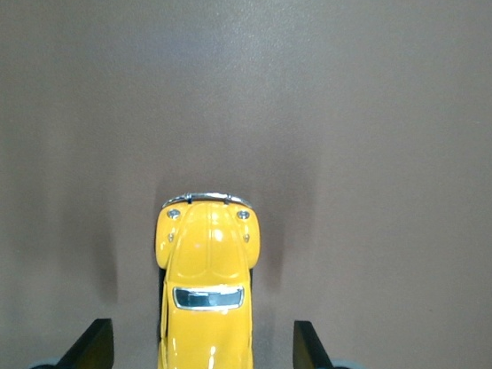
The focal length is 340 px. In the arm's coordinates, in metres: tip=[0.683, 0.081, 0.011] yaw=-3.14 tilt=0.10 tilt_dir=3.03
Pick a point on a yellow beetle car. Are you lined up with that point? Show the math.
Yellow beetle car: at (207, 233)
Spot straight below the gripper: (206, 331)
Gap right in the image ~ 0.001 m
Gap up in the image ~ 0.051 m
Image right, in the arm's axes = (cos(yaw), sin(yaw)) = (cos(-3.14), sin(-3.14)) = (-1.000, -0.002)
Image up, in the arm's axes = (-sin(yaw), cos(yaw)) = (0.002, -1.000)
Move = gap right * image right + gap up * image up = 0.001 * (-1.000, -0.002) + 0.051 * (0.002, -1.000) = (-0.001, -0.051) m
Goal = tip + move = (0.683, 0.081) + (-0.001, -0.051) = (0.682, 0.030) m
Distance to move = sqrt((-0.001)**2 + (-0.051)**2) = 0.051 m
Lined up (within 0.02 m)? 0.051 >= 0.02, so no
